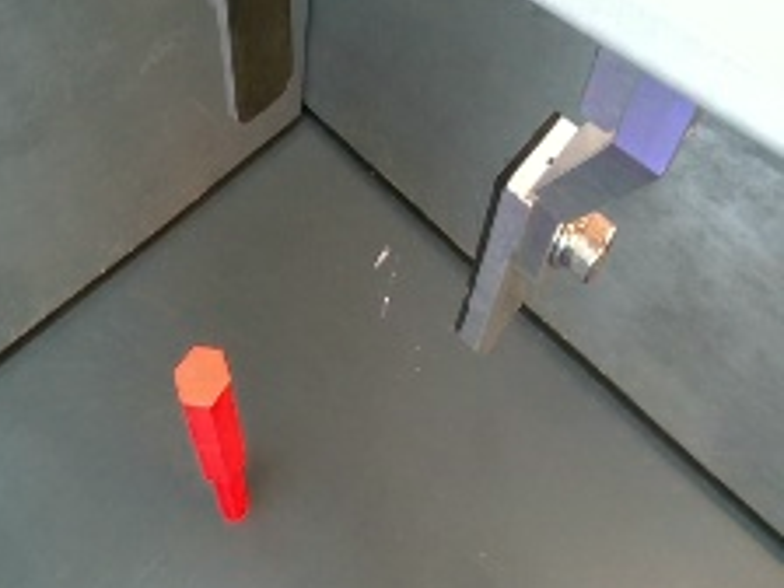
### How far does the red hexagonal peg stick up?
approximately 10.1 centimetres

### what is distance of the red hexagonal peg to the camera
approximately 21.3 centimetres

